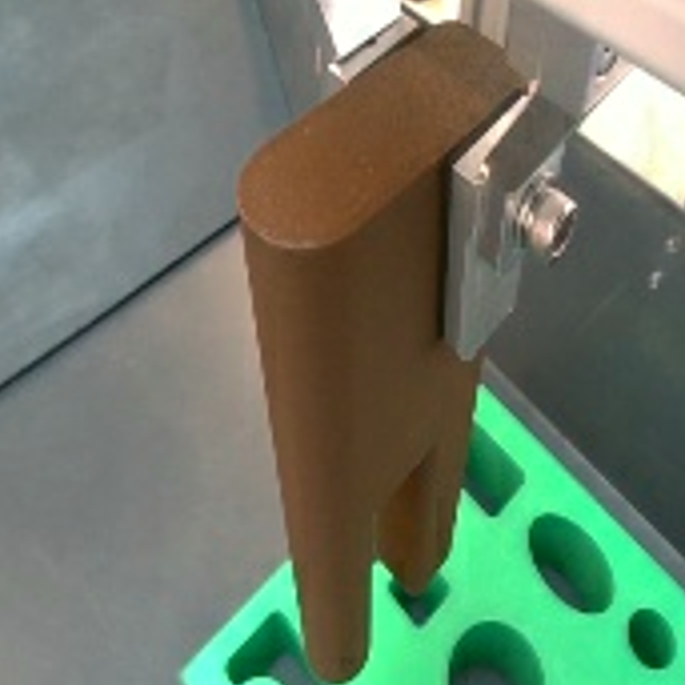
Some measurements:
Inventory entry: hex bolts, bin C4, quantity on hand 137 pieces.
How far from the camera would you say the surface at [14, 406] is, in millimetres? 486 millimetres
The spot at [346, 374] — depth, in millimetres? 122 millimetres
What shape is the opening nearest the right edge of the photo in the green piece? Round or oval
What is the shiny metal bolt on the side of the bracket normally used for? It is used to fasten parts together.
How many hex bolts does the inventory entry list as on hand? The entry lists 137 pieces on hand.
Next, the distance between the spot at [346, 374] and the surface at [610, 366]. Use millimetres. 343 millimetres
Which one is closer up, the surface at [610, 366] or the surface at [14, 182]? the surface at [610, 366]
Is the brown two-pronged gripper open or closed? Open, with a gap between the prongs
